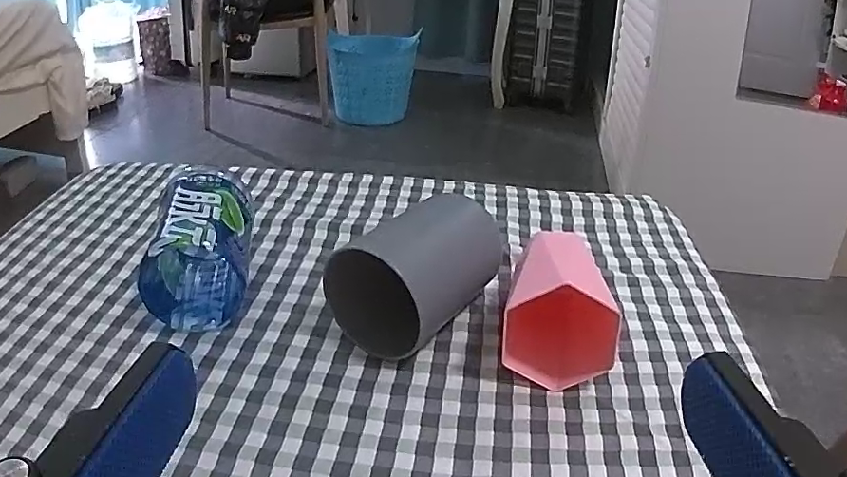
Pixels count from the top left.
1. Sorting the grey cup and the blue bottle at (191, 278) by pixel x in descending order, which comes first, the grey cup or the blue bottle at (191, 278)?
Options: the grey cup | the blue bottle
the grey cup
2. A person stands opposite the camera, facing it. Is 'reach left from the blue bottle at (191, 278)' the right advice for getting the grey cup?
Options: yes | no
yes
